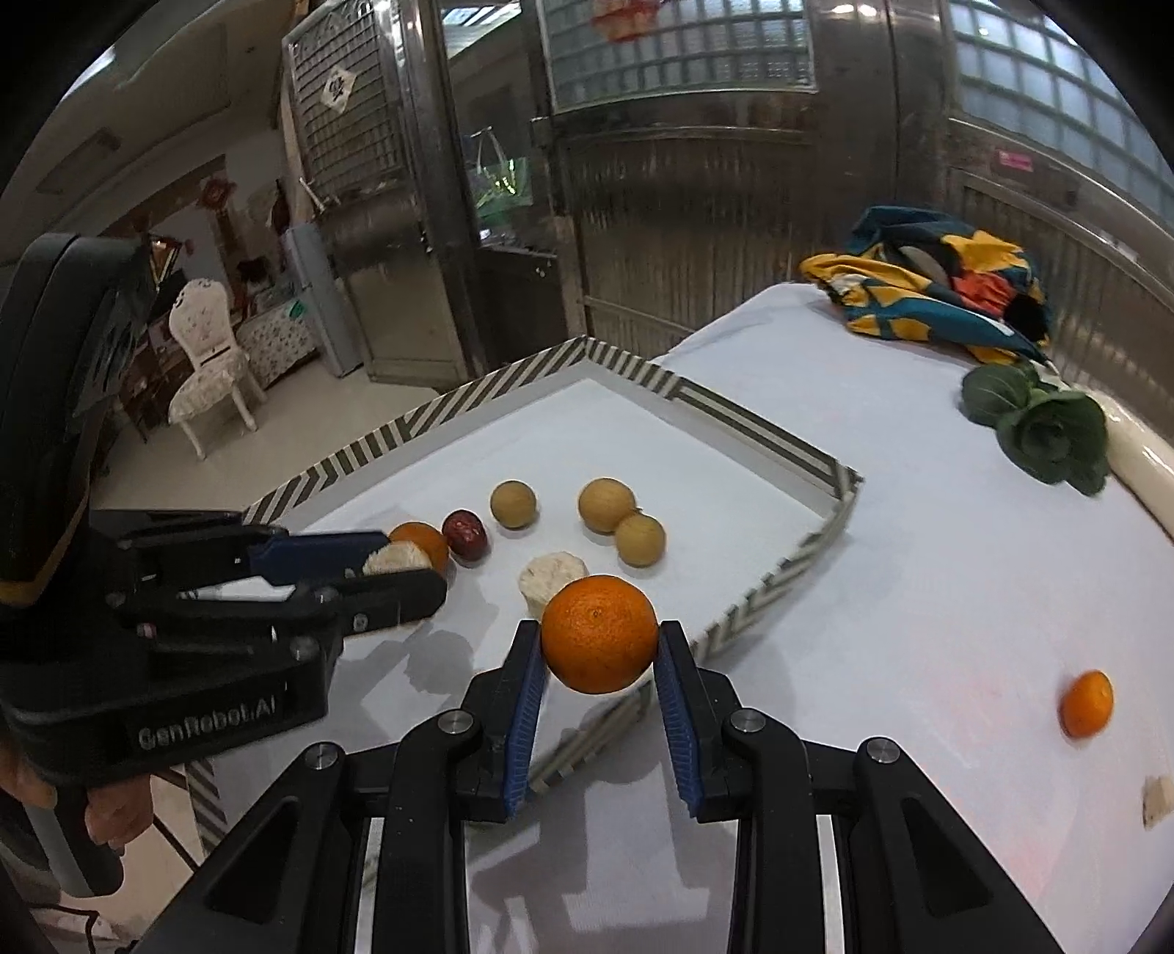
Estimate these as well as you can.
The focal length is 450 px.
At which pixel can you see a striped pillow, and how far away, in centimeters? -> I can't tell, because I don't see any striped pillow.
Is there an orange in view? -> yes
